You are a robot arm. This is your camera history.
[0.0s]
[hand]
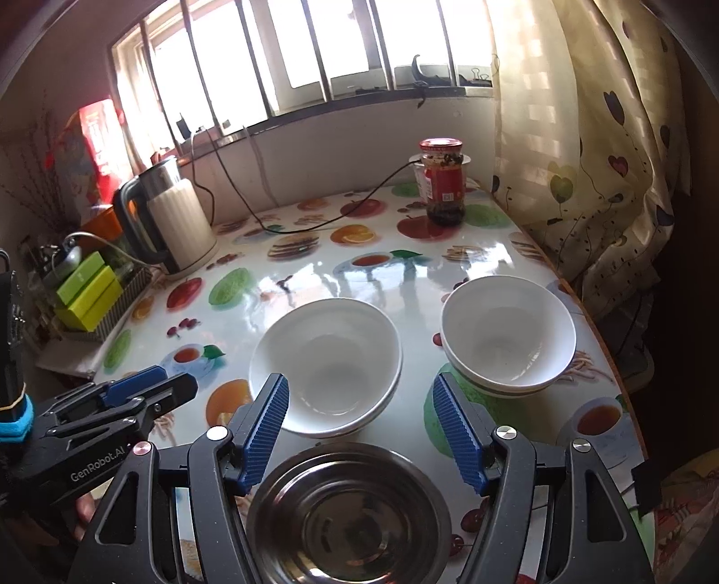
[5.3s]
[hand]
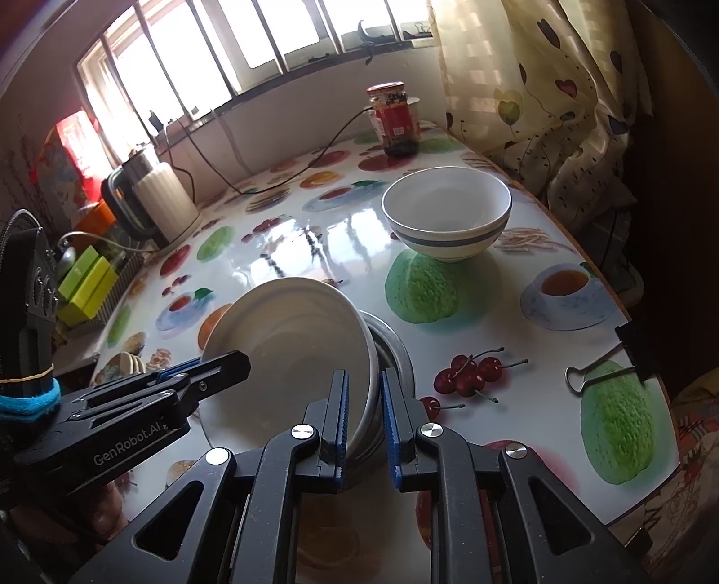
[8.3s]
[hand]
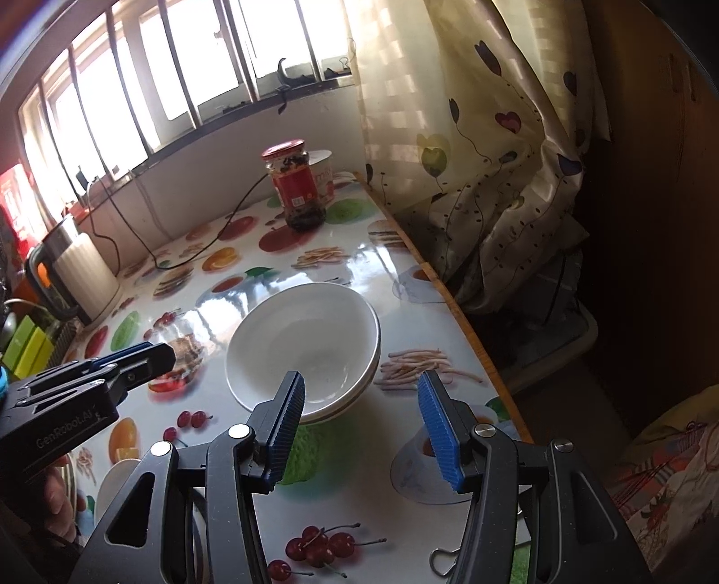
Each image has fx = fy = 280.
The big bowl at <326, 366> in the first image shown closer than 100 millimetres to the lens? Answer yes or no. no
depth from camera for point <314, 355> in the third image around 197 millimetres
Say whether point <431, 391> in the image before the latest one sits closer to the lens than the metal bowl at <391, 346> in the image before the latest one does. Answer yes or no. no
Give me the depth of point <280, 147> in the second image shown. around 599 millimetres
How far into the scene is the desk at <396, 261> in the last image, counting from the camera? around 307 millimetres
